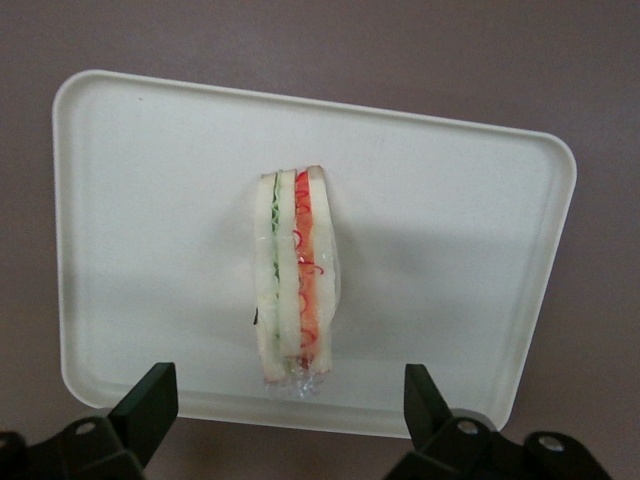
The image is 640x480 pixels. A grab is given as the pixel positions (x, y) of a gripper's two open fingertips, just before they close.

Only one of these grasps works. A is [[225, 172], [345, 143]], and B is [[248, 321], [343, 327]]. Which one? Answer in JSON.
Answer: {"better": "B", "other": "misses"}

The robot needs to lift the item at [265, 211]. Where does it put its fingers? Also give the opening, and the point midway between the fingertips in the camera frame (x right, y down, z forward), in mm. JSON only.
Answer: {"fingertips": [[244, 277], [349, 273]], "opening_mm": 70, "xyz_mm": [-17, 20, 260]}

